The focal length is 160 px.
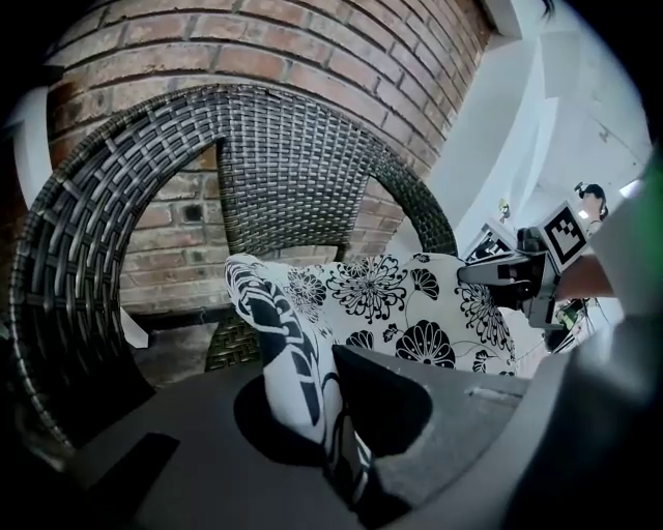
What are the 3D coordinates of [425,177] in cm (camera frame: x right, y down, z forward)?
(36.2, -33.8, 49.7)

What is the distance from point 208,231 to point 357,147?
0.369m

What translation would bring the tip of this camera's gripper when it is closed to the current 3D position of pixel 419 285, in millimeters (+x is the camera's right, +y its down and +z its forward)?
(129, -24, 112)

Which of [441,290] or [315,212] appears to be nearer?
[441,290]

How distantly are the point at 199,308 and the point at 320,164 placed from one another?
1.884 feet

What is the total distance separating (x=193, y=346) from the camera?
0.422 meters

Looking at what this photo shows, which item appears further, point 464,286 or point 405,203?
point 405,203

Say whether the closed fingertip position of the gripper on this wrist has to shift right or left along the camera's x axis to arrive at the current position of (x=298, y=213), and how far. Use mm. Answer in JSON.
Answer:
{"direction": "left", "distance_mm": 64}

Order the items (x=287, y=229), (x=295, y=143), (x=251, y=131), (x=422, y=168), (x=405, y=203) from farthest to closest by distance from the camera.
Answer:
(x=422, y=168) → (x=405, y=203) → (x=287, y=229) → (x=295, y=143) → (x=251, y=131)

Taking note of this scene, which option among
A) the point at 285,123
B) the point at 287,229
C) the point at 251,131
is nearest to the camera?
the point at 251,131

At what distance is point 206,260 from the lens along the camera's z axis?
350 millimetres

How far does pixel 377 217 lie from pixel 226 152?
50.2 cm

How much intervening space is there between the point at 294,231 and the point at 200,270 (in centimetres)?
30.4

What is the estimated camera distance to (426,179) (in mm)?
505

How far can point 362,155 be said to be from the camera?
27.4cm

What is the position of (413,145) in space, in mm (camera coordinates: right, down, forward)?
(258, -373, 378)

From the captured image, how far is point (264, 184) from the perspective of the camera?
20.5 cm

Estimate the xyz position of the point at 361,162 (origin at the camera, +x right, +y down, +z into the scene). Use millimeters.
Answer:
(63, -210, 279)

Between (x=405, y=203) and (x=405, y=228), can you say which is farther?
(x=405, y=228)

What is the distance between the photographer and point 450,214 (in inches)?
17.96

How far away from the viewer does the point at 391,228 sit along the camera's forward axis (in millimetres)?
630

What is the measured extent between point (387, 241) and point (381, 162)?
1.470 feet

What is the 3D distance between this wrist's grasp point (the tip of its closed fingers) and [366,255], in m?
0.609

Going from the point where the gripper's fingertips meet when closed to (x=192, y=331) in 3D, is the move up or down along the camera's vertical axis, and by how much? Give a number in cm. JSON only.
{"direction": "down", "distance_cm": 19.1}

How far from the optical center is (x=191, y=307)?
41.9 cm

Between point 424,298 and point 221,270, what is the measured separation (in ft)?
1.588

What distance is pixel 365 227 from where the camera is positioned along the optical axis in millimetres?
554
